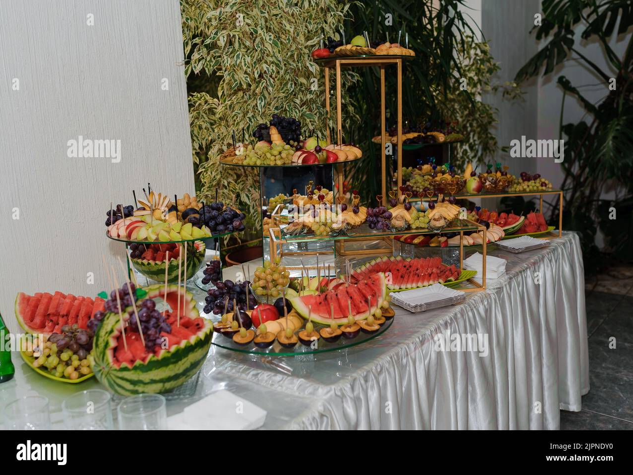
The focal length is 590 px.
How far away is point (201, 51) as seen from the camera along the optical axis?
3.32 metres

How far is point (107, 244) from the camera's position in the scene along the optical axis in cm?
256

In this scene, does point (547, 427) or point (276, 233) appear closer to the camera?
point (276, 233)

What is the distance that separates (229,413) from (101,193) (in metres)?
1.55

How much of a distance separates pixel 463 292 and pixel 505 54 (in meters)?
4.09

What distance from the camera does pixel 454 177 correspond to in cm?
286

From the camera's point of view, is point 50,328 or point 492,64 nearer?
point 50,328

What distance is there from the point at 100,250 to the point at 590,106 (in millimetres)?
4568

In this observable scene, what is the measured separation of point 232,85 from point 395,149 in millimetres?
1138

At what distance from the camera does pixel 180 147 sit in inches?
111

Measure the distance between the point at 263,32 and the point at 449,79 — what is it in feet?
6.19

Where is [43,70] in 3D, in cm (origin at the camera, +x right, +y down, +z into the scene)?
(-105, -64, 227)

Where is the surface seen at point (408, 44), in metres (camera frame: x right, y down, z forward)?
(0.60, -1.25, 3.85)

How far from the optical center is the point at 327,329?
5.09 feet

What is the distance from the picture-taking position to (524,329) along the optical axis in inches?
94.1

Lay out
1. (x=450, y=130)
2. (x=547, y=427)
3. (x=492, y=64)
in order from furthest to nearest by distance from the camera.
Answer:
(x=492, y=64) > (x=450, y=130) > (x=547, y=427)

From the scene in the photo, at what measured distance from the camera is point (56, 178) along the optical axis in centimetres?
236

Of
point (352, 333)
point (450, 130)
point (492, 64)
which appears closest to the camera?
point (352, 333)

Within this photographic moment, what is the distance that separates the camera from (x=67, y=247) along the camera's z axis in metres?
2.42

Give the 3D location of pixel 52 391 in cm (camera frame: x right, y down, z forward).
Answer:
(-63, 37, 142)

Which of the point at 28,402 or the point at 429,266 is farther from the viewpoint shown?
the point at 429,266

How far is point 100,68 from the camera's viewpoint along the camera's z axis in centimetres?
247

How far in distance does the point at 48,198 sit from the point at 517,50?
4756 millimetres
